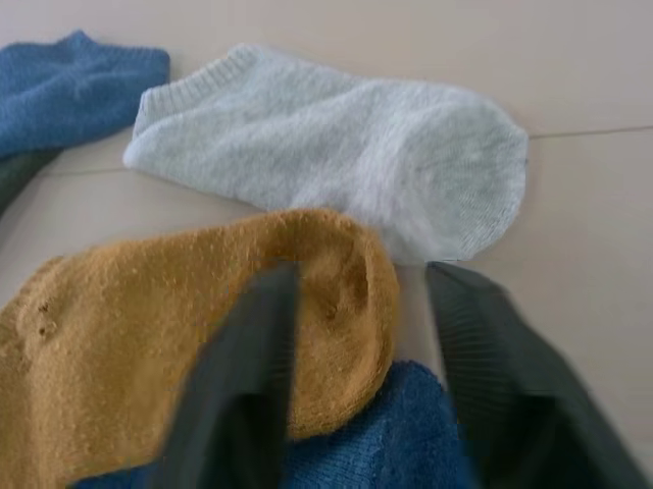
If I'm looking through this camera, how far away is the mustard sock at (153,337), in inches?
~5.2 inches
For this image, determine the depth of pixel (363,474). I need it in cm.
~9.7 centimeters
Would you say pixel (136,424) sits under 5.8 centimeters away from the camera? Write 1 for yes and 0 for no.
0
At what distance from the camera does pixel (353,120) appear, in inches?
~6.4 inches
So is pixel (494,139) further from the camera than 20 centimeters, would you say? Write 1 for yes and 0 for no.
0
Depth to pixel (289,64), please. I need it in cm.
~19.0 centimeters
